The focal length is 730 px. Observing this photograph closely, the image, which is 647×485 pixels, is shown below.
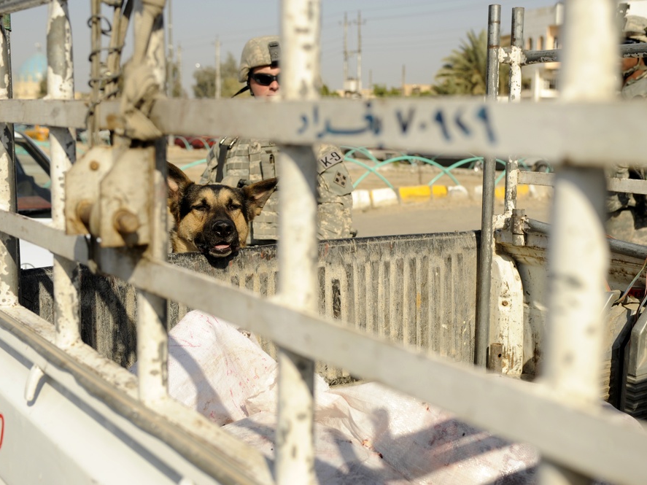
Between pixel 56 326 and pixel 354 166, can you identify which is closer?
pixel 56 326

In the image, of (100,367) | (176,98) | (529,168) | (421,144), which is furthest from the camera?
(529,168)

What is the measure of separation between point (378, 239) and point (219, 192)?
54.7 inches

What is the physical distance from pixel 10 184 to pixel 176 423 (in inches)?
45.9

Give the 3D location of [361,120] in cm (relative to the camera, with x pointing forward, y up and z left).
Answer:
(101, 17, -5)

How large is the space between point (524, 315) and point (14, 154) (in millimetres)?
2315

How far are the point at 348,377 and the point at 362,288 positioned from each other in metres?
0.40

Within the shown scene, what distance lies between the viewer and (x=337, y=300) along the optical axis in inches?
123

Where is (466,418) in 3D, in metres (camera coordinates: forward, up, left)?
(0.90, -0.22, -0.18)

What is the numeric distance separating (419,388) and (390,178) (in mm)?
20012

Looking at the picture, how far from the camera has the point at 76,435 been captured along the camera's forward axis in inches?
67.7

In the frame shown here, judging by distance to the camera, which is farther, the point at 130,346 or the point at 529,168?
the point at 529,168

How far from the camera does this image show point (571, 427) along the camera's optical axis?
80cm

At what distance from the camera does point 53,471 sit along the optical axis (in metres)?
1.75

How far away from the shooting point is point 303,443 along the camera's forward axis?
118 centimetres

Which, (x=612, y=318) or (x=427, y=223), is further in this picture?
(x=427, y=223)

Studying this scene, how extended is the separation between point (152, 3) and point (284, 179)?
1.77 ft

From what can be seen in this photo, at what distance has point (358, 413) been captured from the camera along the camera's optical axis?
86.7 inches

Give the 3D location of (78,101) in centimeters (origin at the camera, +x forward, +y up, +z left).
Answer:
(167, 32, 56)

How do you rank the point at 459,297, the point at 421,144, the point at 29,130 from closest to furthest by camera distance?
the point at 421,144
the point at 459,297
the point at 29,130

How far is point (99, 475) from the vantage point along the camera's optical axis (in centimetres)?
158

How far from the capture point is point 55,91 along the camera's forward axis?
182 cm

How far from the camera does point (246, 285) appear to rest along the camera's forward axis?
10.0 ft
